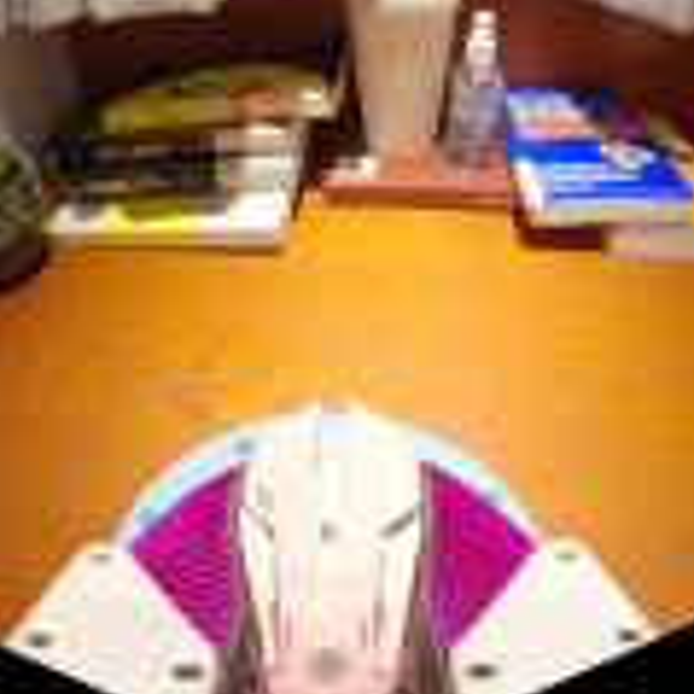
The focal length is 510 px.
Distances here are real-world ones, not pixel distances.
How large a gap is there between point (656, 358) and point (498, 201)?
0.594 ft

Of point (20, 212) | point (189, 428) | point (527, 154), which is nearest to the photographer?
point (189, 428)

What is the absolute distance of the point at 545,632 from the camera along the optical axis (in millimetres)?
73

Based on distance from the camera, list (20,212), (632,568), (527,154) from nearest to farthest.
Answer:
(632,568) < (20,212) < (527,154)

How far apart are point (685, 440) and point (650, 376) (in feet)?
0.171

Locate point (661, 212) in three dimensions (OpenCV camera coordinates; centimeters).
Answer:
(24.4, -9.3, 32.7)

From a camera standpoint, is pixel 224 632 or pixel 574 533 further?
pixel 574 533

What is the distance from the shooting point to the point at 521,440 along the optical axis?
0.274 meters

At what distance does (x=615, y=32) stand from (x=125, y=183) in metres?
0.502

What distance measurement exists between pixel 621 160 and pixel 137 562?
42.4cm

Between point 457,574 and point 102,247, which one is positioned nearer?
point 457,574

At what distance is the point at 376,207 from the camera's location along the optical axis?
41.2 cm

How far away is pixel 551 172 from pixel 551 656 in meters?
0.367

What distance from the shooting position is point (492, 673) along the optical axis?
6.5 centimetres

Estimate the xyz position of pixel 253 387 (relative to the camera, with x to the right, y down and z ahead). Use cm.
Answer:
(-5.5, 2.5, 30.3)

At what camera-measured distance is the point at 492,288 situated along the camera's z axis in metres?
0.349

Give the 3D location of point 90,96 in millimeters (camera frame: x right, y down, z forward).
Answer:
(-306, -289, 497)

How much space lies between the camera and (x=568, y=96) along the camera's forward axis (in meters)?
0.435

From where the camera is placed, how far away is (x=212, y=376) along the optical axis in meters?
0.308

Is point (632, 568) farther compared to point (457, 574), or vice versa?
point (632, 568)

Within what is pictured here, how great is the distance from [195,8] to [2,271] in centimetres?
25.7

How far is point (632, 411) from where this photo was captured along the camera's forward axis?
0.912 feet

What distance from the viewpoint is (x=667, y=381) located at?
289 millimetres
